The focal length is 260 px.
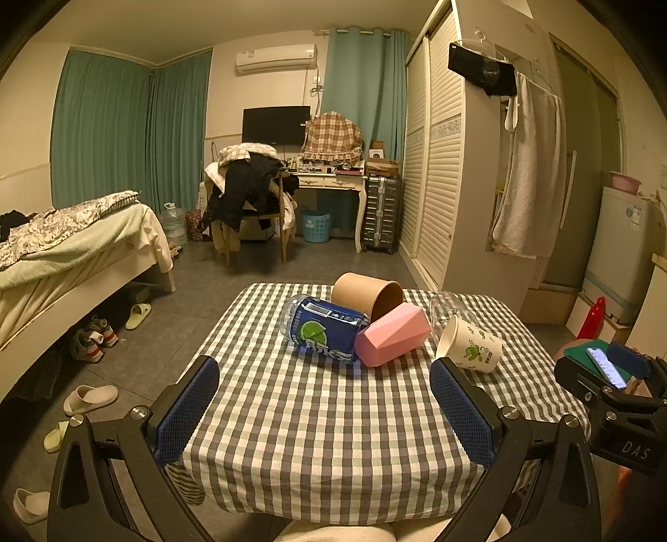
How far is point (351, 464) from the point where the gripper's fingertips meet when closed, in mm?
150

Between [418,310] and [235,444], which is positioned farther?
[418,310]

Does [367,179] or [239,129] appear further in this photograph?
[239,129]

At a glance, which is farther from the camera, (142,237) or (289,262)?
(289,262)

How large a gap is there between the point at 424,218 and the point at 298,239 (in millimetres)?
1320

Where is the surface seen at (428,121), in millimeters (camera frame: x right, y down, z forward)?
(776, -1219, 1499)

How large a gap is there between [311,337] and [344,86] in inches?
108.55

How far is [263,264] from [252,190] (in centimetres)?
69.7

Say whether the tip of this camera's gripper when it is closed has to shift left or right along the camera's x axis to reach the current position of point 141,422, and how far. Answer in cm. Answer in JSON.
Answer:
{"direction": "left", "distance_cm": 5.9}

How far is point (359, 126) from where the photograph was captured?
2.236 m

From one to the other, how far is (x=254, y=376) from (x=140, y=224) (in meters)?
1.248

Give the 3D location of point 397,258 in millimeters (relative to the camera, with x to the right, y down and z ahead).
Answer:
(661, -245, 2254)

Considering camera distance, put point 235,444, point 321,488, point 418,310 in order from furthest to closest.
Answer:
point 418,310 > point 235,444 > point 321,488

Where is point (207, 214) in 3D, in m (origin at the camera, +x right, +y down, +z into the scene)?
(-0.882, -0.536, 1.751)

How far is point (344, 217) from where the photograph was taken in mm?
2575

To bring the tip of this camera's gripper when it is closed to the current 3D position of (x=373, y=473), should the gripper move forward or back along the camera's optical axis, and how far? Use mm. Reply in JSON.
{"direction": "forward", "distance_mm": 56}

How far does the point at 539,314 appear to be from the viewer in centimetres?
125.2

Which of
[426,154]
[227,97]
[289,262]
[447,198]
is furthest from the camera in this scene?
[227,97]

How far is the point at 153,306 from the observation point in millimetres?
1328

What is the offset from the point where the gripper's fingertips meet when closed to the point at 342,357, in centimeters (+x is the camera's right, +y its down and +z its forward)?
(2.3, 5.6, 18.4)

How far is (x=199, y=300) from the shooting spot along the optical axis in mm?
1444

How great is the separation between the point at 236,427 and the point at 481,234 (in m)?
1.293

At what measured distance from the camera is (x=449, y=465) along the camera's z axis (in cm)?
18.4

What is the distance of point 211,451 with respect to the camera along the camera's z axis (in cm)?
19.6

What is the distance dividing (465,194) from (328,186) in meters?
1.347

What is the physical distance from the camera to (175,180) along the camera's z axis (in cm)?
272.8

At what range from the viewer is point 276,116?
7.322ft
